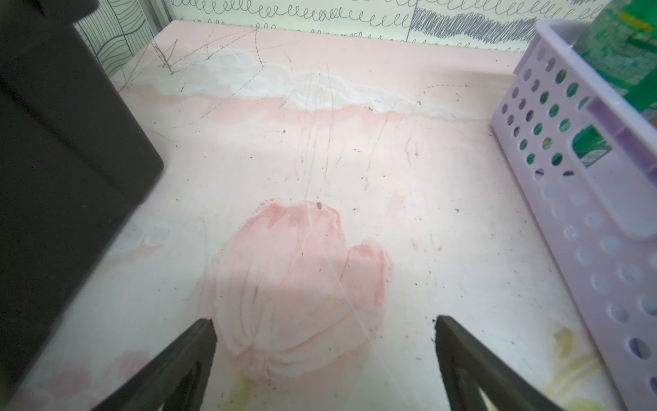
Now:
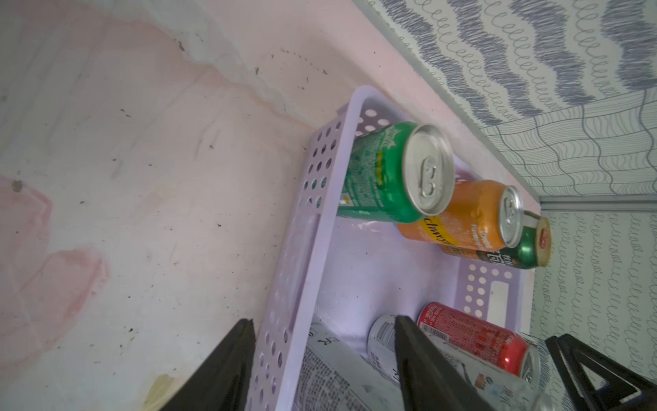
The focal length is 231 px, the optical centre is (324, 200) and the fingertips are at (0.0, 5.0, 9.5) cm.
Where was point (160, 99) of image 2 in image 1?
[372, 137]
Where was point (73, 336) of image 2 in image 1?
[388, 324]
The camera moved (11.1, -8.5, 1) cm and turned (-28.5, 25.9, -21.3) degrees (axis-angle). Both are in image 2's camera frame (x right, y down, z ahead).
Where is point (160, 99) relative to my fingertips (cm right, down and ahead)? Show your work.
In image 1: (372, 137)
Lens distortion: small
Corrected for the turn = (372, 137) rotated by (28.5, -25.9, 21.3) degrees = (316, -7)
Disparity in x = 316 - 160 = 156 px
Pixels from centre = 316 - 324 = -8 px
Depth = (focal length * move right - pixels from centre * move ahead) / disparity = (231 * 11.1 - (-8) * 1) / 156 = (2564.1 - (-8)) / 156 = 2572.1 / 156 = 16.5 cm
Right of the camera: about -11.7 cm
Down from the camera: about -6.8 cm
From the fingertips = (right, down, depth) - fingertips = (-11.7, -6.8, 16.5) - (0.0, 5.0, 9.5) = (-11.7, -11.8, 7.0) cm
Would the fingertips close on that exact spot? no
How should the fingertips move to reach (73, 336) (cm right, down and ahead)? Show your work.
In image 1: (388, 324)
Lens distortion: small
Corrected for the turn = (388, 324) rotated by (28.5, -25.9, 21.3) degrees = (257, 194)
Disparity in x = 257 - 73 = 184 px
Pixels from centre = 257 - 324 = -67 px
Depth = (focal length * move right - pixels from centre * move ahead) / disparity = (231 * 11.1 - (-67) * 1) / 184 = (2564.1 - (-67)) / 184 = 2631.1 / 184 = 14.3 cm
Right of the camera: about -15.6 cm
Down from the camera: about 7.9 cm
From the fingertips = (right, down, depth) - fingertips = (-15.6, 7.9, 14.3) - (0.0, 5.0, 9.5) = (-15.6, 2.9, 4.8) cm
Would the fingertips close on that exact spot? no
